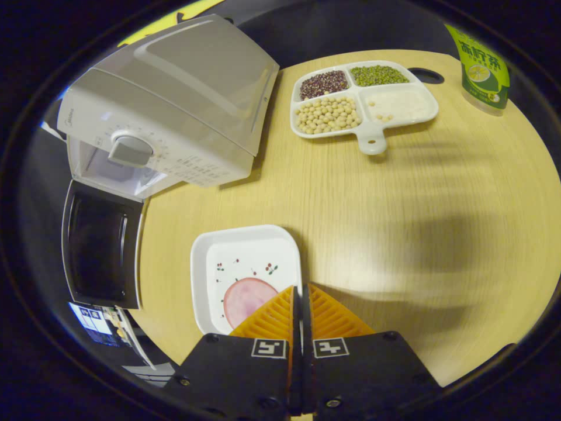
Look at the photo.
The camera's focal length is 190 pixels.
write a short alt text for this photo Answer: a fisheye view of an orange-fingered gripper over a wooden table with a microwave, a plate holding a pink slice and a divided dish of beans.
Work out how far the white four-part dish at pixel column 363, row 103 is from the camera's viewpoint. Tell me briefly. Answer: About 14 centimeters.
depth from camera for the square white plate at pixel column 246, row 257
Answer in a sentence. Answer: The camera is 18 centimeters from the square white plate at pixel column 246, row 257.
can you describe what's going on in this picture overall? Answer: a gripper with ribbed orange fingers is reaching over a light wooden table, next to a white plate with a round pink slice on it. a white microwave with its door open stands on the left, and a divided dish of beans and grains sits further back. there's also a green pouch near the right edge.
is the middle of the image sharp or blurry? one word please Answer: sharp
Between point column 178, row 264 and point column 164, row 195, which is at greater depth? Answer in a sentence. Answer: Point column 164, row 195 sits farther back.
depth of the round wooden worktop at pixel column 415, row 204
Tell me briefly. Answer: Estimated at 12 centimeters.
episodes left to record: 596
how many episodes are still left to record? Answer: there are 596 episodes left to record.
